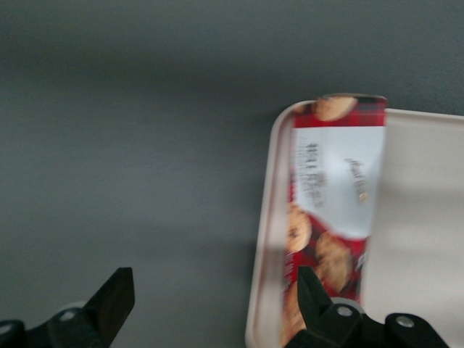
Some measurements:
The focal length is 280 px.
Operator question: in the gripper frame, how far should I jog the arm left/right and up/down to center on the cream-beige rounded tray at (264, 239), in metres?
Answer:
0.044 m to the right, 0.030 m down.
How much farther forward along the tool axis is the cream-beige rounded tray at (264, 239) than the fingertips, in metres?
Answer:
0.118 m.
